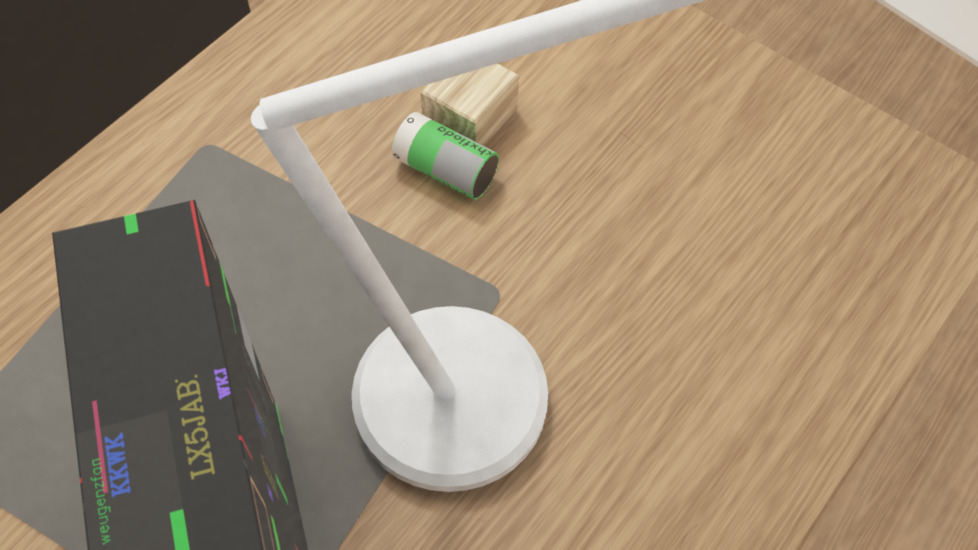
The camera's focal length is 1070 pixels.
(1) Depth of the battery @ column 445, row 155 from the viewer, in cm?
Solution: 66.9 cm
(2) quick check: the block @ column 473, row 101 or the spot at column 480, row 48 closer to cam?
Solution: The spot at column 480, row 48
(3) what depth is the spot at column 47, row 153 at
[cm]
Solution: 113.3 cm
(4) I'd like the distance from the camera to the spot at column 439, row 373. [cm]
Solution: 57.2 cm
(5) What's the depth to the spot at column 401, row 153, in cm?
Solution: 68.2 cm
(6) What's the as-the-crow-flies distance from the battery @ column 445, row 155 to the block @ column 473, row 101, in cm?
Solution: 4.2 cm
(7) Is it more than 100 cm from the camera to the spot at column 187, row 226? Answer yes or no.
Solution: No
